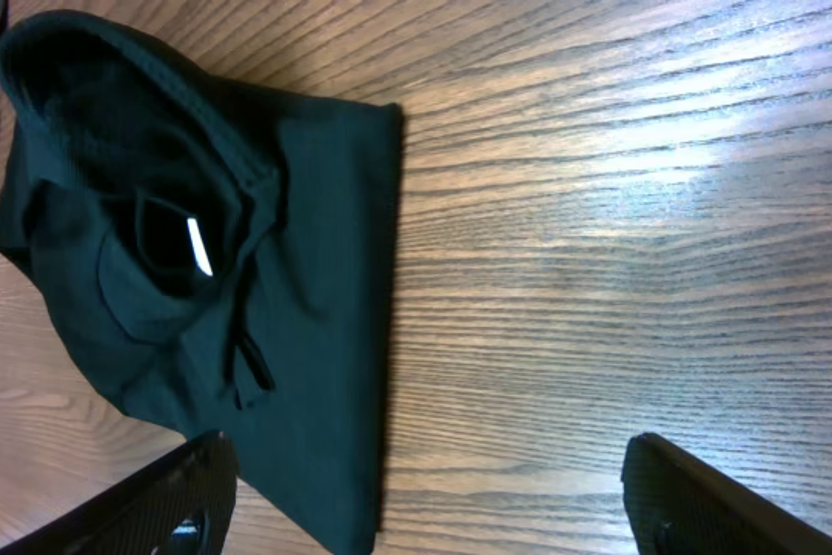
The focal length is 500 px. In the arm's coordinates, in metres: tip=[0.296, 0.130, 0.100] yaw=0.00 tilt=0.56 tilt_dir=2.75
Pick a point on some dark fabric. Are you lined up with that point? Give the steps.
Dark fabric: pixel (242, 352)
Where the gripper would land: (576, 311)
Offset right in the picture ≈ -0.165 m
Offset up in the picture ≈ -0.042 m
Picture right, in the arm's axes = (cos(yaw), sin(yaw)) = (cos(0.00), sin(0.00)) = (1.000, 0.000)
Picture up, in the arm's axes = (-sin(yaw), cos(yaw)) = (0.000, 1.000)
Move = offset right × picture right + offset up × picture up = -0.165 × (1.000, 0.000) + (-0.042) × (0.000, 1.000) = (-0.165, -0.042) m
New position = tip + move = (0.296, 0.130) + (-0.165, -0.042) = (0.131, 0.088) m
Distance to move = √((-0.165)² + (-0.042)²) = 0.170 m
Lined up (within 0.02 m)? 0.170 ≥ 0.02, so no
